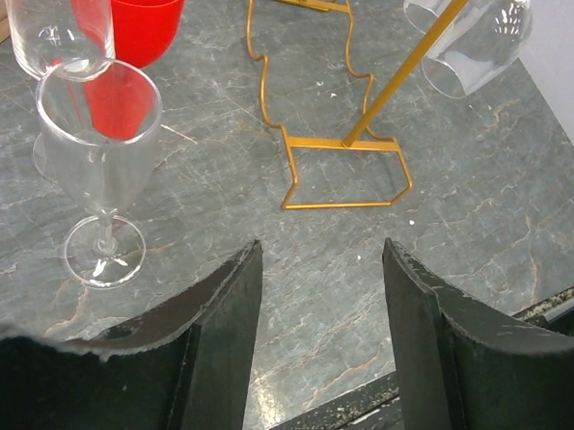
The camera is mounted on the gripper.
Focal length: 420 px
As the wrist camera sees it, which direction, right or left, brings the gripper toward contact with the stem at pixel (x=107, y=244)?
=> left
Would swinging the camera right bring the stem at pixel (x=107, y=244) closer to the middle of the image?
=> no
